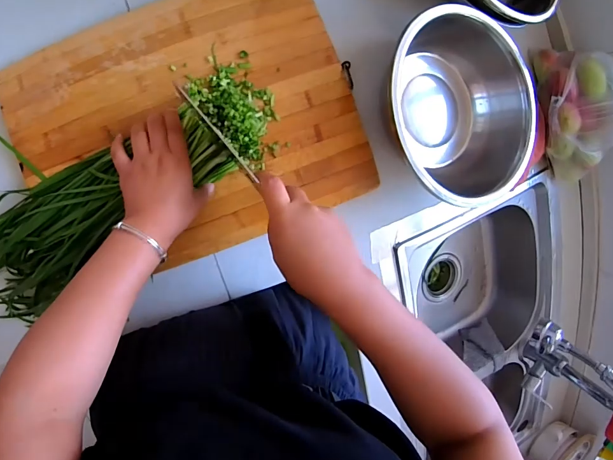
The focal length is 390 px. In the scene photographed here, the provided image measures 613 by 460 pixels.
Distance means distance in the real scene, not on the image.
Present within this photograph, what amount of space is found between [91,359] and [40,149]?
281mm

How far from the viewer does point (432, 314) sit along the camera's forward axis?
843 millimetres

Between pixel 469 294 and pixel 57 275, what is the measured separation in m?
0.830

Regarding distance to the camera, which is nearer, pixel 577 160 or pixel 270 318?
pixel 270 318

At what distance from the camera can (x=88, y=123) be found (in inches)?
15.82

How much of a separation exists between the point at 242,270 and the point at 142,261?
195 millimetres

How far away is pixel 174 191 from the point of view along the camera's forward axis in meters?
0.373

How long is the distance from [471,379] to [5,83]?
618 millimetres

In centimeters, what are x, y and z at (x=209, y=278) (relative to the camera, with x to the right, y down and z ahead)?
(-12.6, 6.5, 50.5)

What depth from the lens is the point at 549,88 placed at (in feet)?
1.793

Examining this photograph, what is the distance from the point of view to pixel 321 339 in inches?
18.01

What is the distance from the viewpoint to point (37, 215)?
1.259ft

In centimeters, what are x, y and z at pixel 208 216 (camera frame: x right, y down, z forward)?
(-11.9, -1.6, 46.6)

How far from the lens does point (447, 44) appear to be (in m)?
0.469

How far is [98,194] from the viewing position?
393mm

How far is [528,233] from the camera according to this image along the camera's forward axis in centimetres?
71.3

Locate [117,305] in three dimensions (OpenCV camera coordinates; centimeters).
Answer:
(-15.8, 6.9, 30.4)

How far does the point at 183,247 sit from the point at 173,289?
6.8cm

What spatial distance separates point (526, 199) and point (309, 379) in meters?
0.539

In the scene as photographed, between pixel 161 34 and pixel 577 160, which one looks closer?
pixel 161 34
